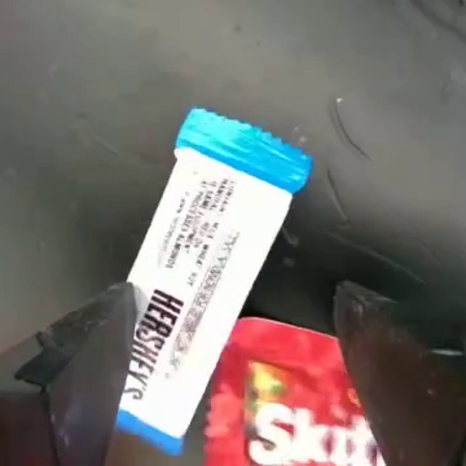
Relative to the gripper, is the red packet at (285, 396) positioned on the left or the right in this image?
right
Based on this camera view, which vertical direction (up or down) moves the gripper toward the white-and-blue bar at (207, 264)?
up
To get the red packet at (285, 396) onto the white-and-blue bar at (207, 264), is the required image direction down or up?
up
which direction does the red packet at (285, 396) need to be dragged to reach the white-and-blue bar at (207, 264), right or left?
left
